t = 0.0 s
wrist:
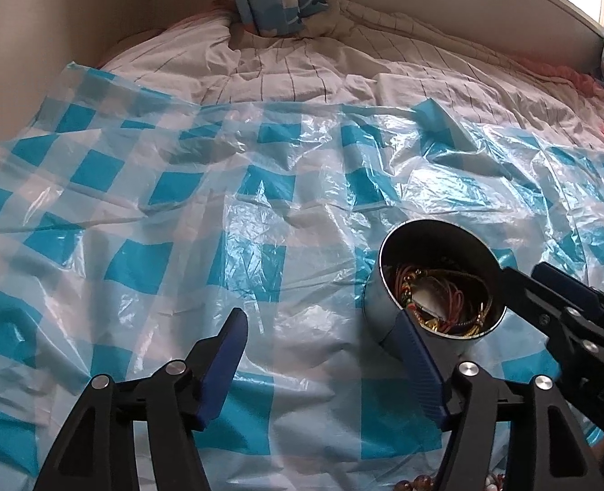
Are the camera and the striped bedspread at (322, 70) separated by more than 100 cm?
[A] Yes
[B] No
B
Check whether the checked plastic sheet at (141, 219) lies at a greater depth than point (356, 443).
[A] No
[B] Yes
B
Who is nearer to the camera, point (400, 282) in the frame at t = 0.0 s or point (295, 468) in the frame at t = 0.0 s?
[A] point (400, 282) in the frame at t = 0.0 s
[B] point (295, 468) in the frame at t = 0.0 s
B
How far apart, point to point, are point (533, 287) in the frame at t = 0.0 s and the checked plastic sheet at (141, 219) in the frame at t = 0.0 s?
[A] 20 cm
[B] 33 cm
B
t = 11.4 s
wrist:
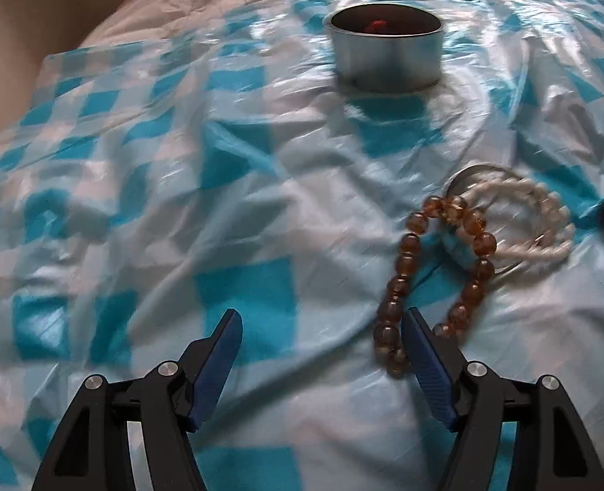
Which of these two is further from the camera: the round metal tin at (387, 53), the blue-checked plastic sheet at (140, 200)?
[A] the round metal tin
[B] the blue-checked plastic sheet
B
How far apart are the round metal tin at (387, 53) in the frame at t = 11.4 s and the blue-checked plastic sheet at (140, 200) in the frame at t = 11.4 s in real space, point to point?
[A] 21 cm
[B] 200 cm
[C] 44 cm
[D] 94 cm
A
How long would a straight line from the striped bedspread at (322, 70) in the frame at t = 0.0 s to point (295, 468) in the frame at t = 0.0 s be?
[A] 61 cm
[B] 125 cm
A
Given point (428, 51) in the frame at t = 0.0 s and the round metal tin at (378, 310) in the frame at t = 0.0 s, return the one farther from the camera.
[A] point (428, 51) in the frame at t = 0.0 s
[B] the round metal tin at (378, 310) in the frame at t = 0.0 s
A
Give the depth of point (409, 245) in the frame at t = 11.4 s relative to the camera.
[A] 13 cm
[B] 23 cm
A
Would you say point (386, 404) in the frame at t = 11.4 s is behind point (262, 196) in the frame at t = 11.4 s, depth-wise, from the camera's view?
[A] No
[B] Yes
A
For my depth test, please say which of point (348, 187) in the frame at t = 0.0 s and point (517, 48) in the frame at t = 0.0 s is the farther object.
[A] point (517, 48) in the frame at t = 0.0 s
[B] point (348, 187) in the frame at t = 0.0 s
A
